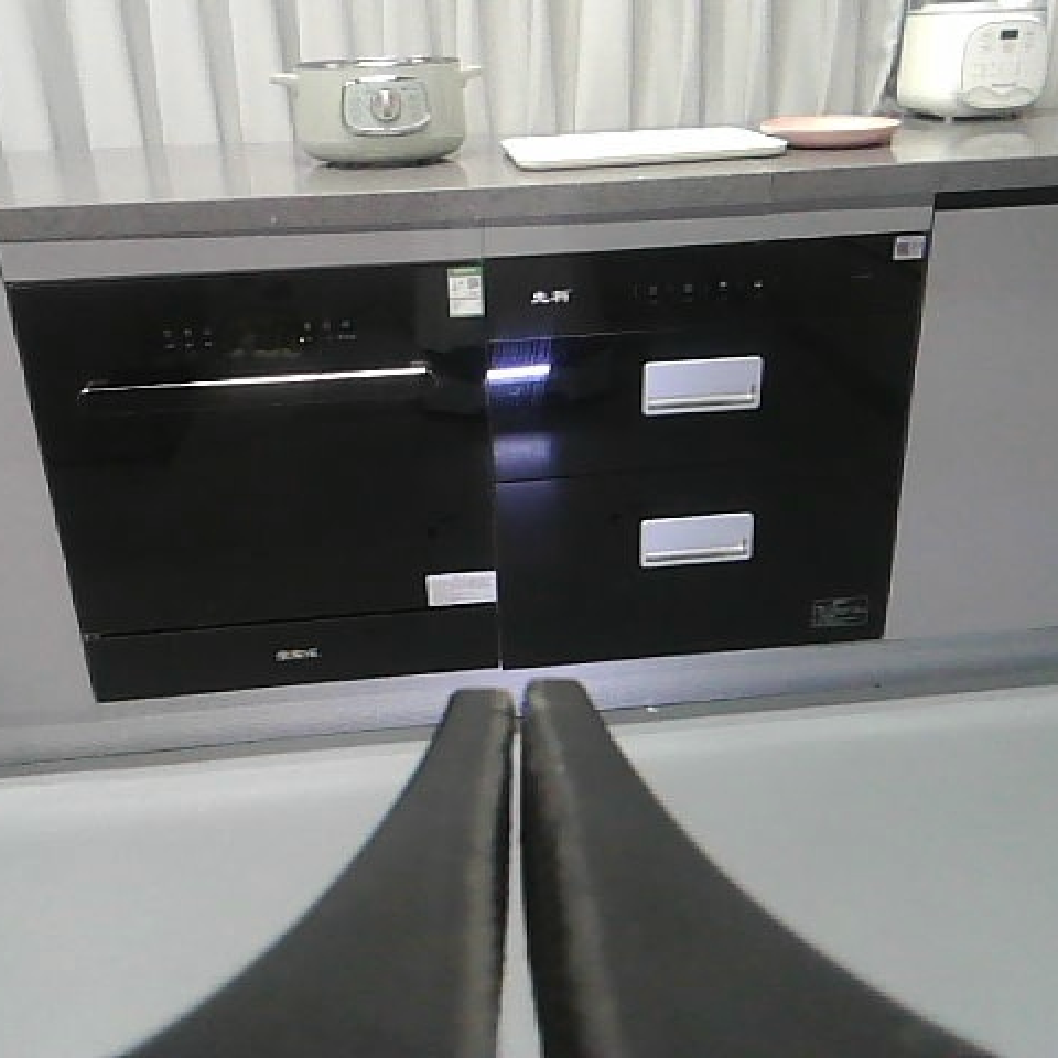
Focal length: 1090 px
Prompt: how long the electric pot at (x=364, y=111) is?
Response: Roughly 0.24 m at its longest.

Prompt: What distance separates the electric pot at (x=364, y=111) from the pink plate at (x=829, y=131)?
Response: approx 0.63 m

